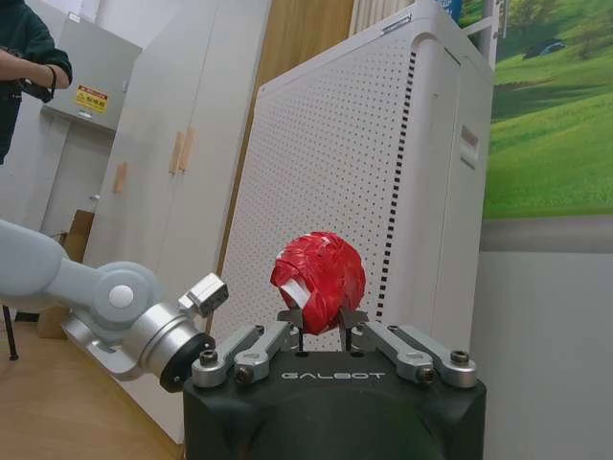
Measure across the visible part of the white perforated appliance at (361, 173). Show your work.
True size ~ 58.3 cm
Endpoints: (245, 162), (483, 185)
Size in pixels = sqrt((483 - 245)**2 + (185 - 162)**2) = 239 px
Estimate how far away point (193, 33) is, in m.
1.578
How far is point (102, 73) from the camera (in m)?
2.502
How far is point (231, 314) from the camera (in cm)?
91.0
